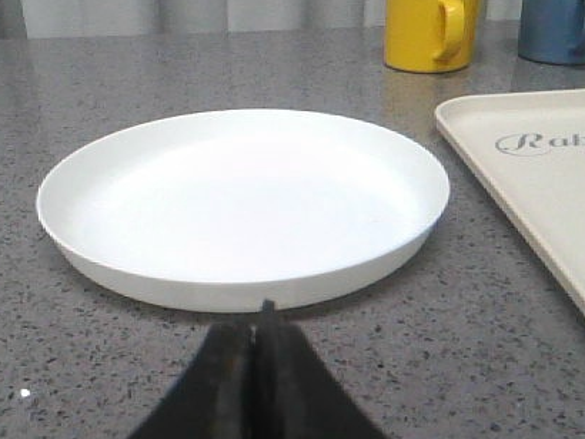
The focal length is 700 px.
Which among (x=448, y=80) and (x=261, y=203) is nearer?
(x=261, y=203)

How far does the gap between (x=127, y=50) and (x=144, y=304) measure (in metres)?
0.427

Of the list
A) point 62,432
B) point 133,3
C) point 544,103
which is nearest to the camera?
point 62,432

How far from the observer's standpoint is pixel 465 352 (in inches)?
9.41

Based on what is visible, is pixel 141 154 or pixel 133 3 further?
pixel 133 3

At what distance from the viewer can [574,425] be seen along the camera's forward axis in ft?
0.686

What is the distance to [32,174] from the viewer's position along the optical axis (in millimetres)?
386

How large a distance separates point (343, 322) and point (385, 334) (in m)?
0.016

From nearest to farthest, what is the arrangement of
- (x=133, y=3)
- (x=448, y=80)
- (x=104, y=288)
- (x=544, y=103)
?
(x=104, y=288) < (x=544, y=103) < (x=448, y=80) < (x=133, y=3)

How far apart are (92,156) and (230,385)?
28.5cm

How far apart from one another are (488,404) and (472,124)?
25.1 cm

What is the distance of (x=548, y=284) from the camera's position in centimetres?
27.6

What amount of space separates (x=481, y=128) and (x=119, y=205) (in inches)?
8.76

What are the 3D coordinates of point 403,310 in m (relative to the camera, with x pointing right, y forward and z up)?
(0.041, 0.261, -0.033)

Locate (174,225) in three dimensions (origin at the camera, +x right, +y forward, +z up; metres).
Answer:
(-0.055, 0.323, -0.003)

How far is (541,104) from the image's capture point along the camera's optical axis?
1.464 ft

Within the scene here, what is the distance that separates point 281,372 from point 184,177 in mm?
284

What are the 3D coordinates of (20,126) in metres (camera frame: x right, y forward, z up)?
(-0.179, 0.455, 0.062)

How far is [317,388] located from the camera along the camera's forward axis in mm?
95

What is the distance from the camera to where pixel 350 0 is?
709 millimetres

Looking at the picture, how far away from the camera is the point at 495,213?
0.333 meters

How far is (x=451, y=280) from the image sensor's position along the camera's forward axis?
27.9 cm

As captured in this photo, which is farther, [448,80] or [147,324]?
[448,80]
